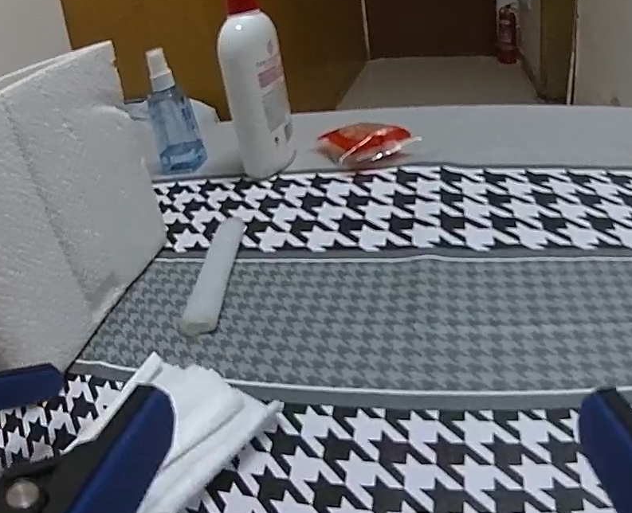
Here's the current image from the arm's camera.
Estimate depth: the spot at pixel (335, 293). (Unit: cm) It's about 28.9cm away.
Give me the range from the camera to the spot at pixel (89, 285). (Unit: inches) Depth: 11.1in.
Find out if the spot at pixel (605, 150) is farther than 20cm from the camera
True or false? True
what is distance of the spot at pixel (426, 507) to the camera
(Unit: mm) It's roughly 171mm from the lens.
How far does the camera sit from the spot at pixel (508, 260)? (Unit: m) Close to 0.285m.
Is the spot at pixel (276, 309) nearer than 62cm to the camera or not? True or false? True
